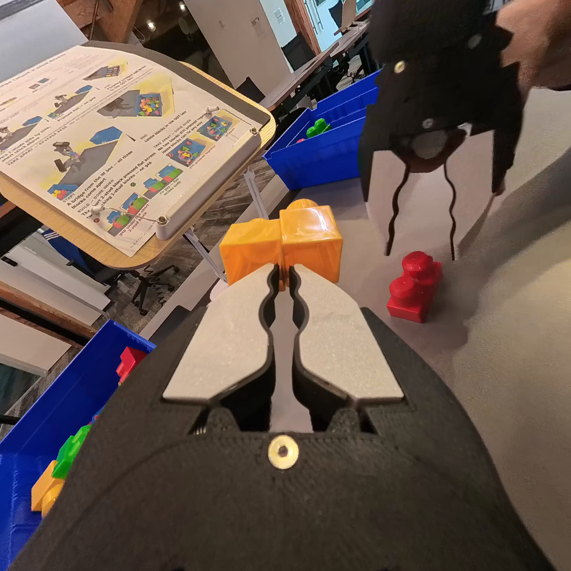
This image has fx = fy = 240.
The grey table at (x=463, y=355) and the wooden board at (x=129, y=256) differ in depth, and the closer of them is the grey table.
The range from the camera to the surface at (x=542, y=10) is 0.158 metres.
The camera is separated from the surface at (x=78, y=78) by 0.381 metres.
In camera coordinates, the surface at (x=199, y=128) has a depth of 0.360 metres.
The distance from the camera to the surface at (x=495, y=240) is 0.243 metres.
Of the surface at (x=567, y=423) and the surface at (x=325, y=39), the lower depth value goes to the surface at (x=567, y=423).
